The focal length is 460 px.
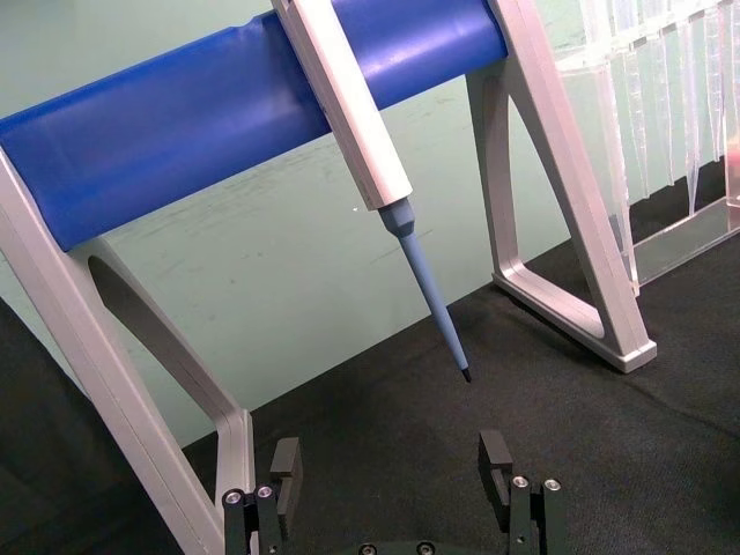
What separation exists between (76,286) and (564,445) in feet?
0.935

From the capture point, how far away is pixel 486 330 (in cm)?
38.8

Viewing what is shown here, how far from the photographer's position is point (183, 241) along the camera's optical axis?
2.150ft

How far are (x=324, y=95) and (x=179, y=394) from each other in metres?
0.654

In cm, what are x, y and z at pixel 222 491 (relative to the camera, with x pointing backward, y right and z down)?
(-32.5, -10.7, 15.9)

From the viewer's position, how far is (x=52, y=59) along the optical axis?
533 mm

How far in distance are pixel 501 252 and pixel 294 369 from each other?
485 millimetres

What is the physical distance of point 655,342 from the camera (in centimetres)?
30.3

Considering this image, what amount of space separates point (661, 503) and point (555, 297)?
172 millimetres

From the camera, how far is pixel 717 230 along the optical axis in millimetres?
371

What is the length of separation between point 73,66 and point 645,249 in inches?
25.56

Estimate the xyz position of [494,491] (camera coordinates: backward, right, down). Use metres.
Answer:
(-0.159, 0.043, 0.078)

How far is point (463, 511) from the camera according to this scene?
256mm

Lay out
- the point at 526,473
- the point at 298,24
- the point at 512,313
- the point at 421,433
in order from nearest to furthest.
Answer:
the point at 298,24 < the point at 526,473 < the point at 421,433 < the point at 512,313

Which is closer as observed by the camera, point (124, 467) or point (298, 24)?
point (298, 24)

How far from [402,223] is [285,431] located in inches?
8.95

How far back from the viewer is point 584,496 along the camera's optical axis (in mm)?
238

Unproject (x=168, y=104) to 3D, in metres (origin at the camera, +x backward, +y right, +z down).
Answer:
(-0.230, -0.103, -0.084)

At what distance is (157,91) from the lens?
8.99 inches

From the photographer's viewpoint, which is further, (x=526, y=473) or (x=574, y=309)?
(x=574, y=309)

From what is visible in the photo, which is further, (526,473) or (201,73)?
(526,473)

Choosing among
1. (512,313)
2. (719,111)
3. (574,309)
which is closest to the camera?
(574,309)

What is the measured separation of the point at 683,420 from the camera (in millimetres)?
255
